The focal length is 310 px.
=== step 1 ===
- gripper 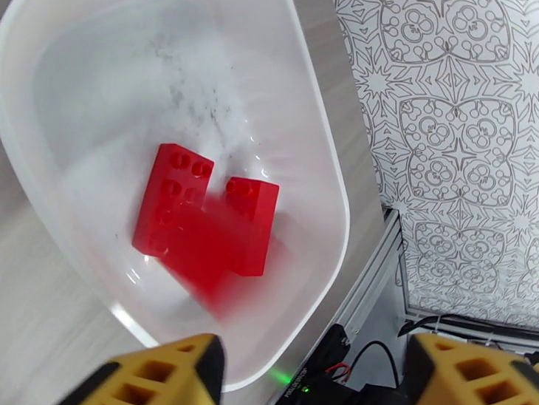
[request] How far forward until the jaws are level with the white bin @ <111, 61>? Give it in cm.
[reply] Close to 9.5 centimeters.
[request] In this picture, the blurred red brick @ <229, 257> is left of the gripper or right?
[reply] Going by the photo, left.
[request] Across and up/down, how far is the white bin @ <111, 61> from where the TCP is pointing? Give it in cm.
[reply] Move 10.9 centimeters to the left and 9.6 centimeters up.
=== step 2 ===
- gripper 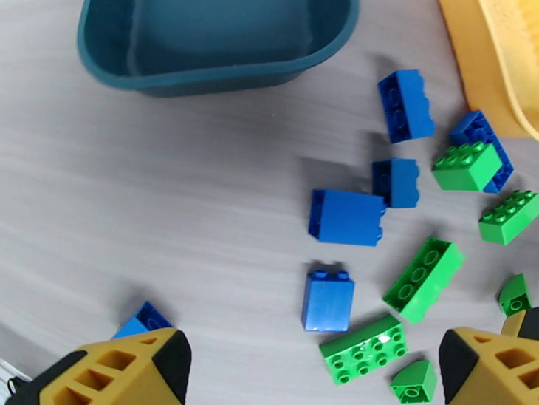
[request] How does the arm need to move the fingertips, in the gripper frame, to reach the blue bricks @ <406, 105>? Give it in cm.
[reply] 6.7 centimeters to the right, 5.7 centimeters up and 14.4 centimeters forward in the gripper frame.
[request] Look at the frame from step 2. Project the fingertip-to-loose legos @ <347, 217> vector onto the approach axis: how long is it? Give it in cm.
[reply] About 10.6 centimeters.
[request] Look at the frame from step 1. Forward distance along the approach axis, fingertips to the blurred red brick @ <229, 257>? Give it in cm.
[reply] That'd be 10.4 centimeters.
